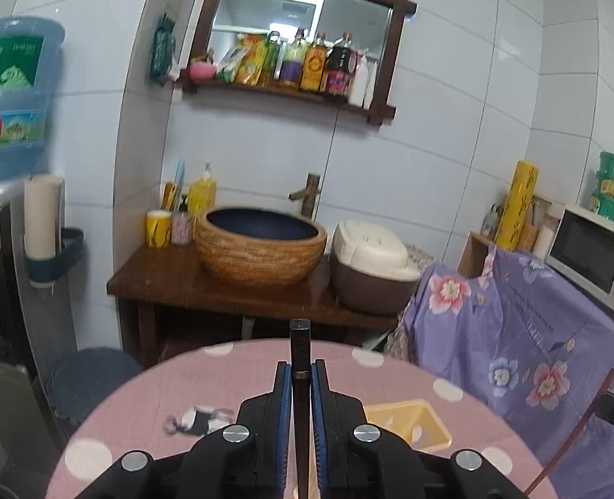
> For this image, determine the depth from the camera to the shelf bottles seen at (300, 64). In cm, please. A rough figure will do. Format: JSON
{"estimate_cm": 97}
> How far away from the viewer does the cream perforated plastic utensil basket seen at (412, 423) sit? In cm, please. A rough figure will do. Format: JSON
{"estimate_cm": 34}
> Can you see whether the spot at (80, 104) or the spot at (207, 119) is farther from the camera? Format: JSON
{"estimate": "spot at (207, 119)"}
